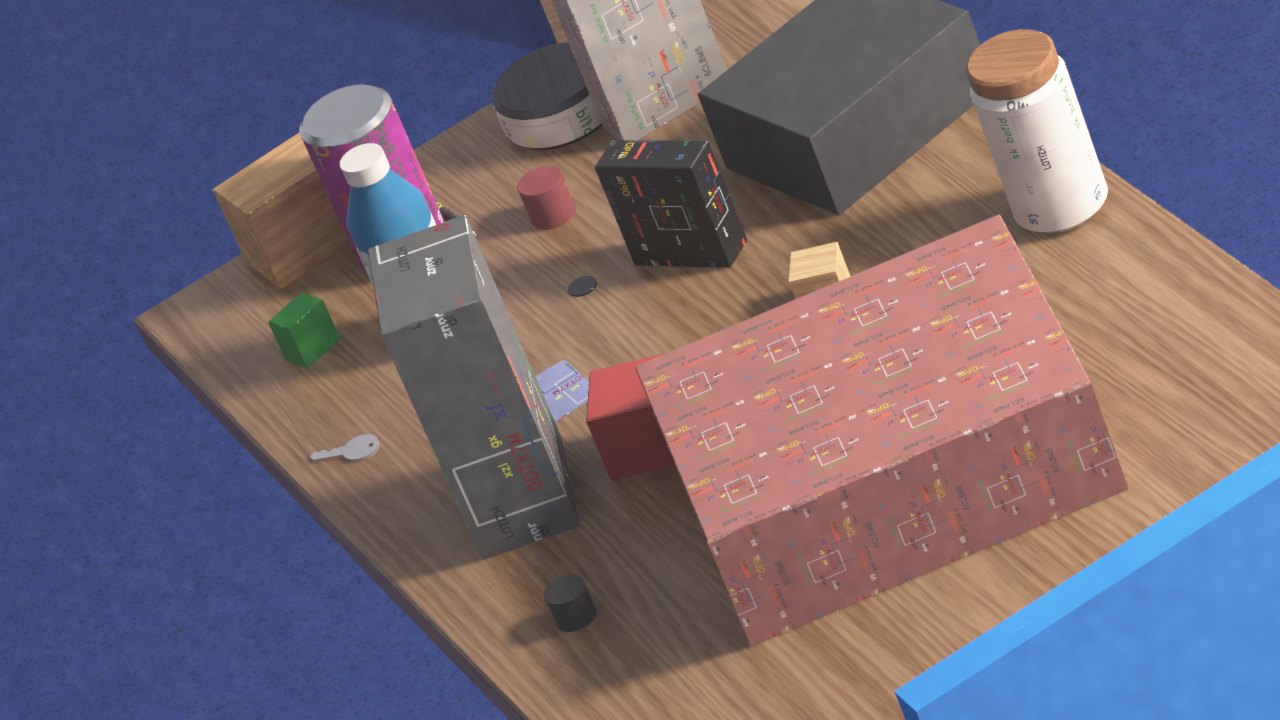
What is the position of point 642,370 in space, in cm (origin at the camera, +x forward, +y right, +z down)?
(344.0, 0.2, 0.7)

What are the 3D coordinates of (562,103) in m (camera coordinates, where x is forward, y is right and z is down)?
(3.806, -0.054, -0.178)

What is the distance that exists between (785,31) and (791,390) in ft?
1.400

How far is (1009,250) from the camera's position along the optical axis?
341.3cm

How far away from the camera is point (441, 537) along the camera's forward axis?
3521 millimetres

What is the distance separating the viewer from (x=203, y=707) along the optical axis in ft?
16.155

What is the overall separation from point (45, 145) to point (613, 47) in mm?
2089

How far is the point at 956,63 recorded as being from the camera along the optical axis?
3.682m

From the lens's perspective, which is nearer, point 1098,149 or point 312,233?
point 312,233

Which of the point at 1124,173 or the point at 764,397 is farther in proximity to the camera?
the point at 1124,173

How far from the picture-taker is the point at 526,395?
11.280ft

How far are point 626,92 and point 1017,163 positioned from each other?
0.363 meters

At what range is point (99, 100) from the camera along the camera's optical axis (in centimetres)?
579.5

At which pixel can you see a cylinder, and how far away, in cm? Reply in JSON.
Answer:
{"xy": [546, 197], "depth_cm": 373.7}

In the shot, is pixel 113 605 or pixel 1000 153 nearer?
pixel 1000 153

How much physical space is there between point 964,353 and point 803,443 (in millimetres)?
114

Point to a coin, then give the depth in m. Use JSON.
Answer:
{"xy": [582, 286], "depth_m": 3.684}

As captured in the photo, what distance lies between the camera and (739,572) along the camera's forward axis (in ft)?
10.833

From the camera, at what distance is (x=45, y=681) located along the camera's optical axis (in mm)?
5031
